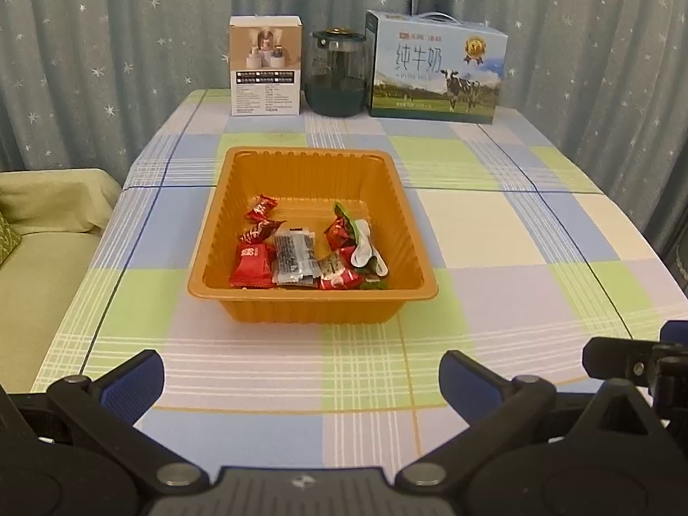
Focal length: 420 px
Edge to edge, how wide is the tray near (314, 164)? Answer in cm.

21.7 cm

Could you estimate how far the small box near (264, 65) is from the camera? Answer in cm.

72.9 cm

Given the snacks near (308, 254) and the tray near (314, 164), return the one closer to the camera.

The snacks

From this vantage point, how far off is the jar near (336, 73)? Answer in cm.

74.5 cm

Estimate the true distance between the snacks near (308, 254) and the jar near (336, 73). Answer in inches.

18.0 in

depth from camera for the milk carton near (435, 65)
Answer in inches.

29.0 in

